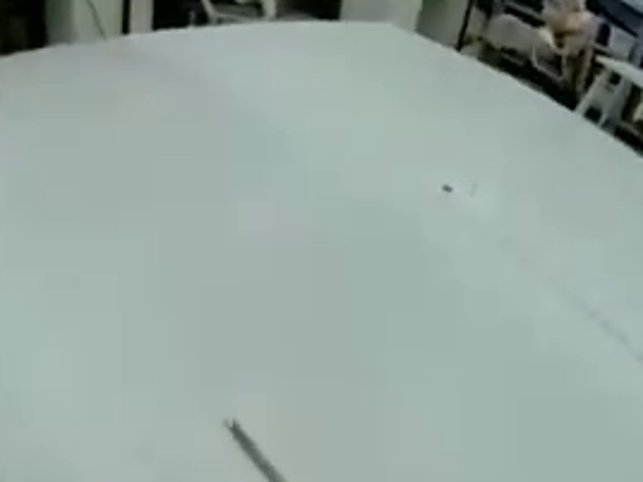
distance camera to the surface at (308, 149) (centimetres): 43.3
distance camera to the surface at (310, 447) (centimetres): 20.6
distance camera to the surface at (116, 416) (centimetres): 19.1
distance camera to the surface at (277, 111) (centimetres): 49.3
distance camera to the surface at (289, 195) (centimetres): 36.6
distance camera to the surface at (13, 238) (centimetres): 26.0
